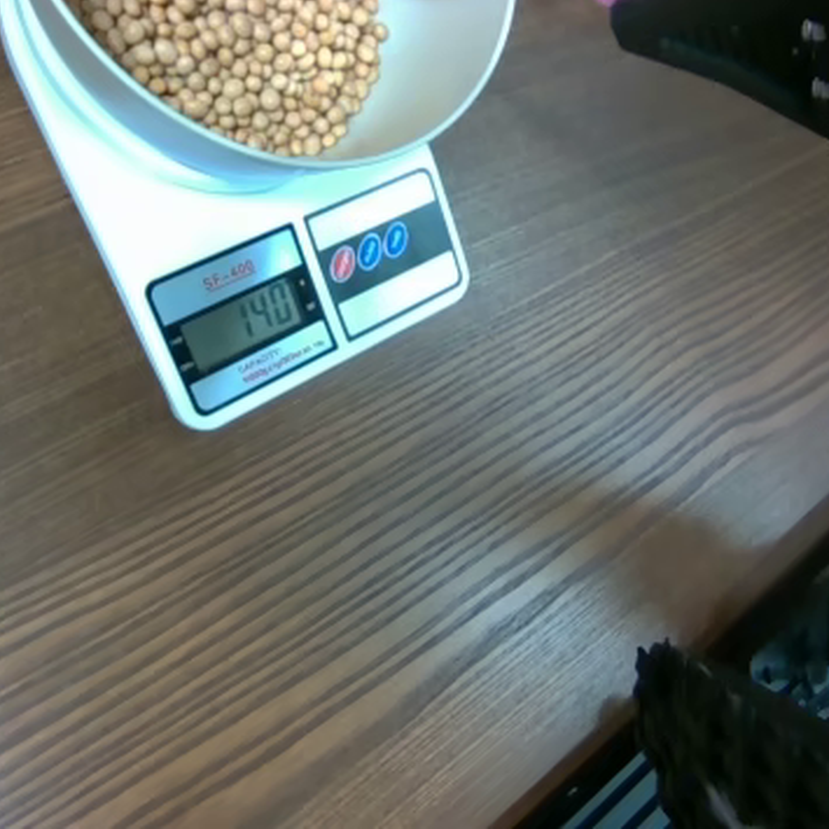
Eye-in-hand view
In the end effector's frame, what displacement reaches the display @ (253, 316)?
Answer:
The gripper should go 0.8 inches left, 1.0 inches down and 8.4 inches forward.
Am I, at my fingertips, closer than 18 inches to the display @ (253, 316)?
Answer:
Yes.
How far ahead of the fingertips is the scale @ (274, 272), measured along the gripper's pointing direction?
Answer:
8.8 inches more.
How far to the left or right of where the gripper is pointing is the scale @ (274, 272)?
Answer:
0.5 inches left, approximately.
